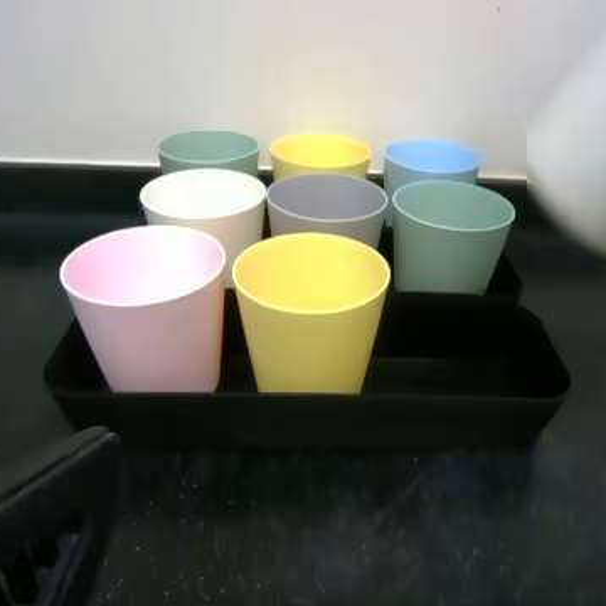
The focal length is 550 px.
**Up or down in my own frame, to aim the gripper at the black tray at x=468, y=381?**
down

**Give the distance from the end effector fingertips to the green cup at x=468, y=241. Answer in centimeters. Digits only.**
25.3

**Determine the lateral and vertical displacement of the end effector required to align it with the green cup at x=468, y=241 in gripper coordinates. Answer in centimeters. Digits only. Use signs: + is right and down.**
[5.3, 3.9]

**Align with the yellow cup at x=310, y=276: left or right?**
left

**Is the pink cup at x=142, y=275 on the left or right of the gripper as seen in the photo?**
left

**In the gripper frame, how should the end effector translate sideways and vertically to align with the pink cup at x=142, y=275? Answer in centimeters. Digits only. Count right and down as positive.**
[-12.5, 4.1]

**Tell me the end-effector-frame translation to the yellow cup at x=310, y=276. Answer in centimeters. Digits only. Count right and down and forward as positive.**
[-3.6, 4.4, 19.7]

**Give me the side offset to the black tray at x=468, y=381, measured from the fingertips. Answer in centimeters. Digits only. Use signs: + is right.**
5.8

